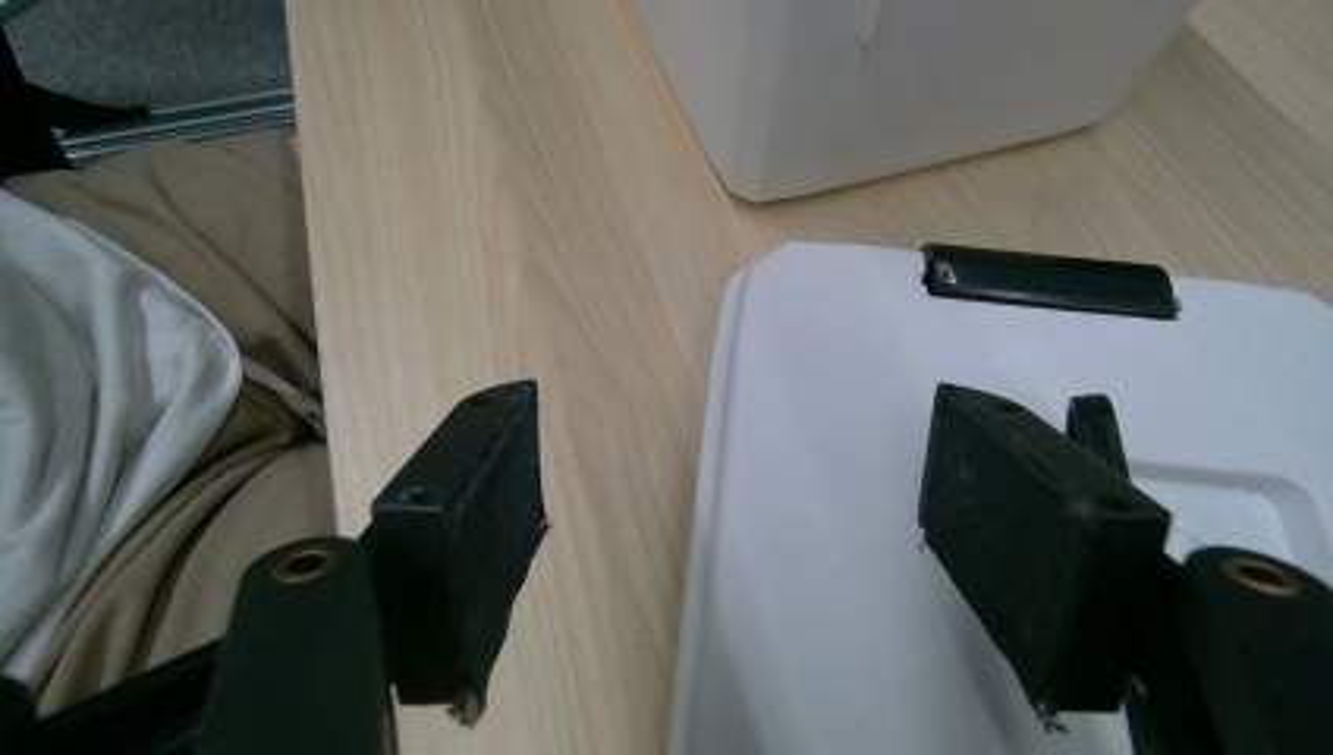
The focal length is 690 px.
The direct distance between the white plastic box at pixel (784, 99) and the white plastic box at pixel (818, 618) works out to five inches.
